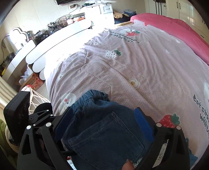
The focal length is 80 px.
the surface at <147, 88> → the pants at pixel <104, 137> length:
0.161 metres
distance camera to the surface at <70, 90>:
0.234 metres
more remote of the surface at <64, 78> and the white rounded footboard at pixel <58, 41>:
the white rounded footboard at pixel <58, 41>
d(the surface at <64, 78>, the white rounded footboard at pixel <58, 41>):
1.055 metres
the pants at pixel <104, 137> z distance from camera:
0.114 metres
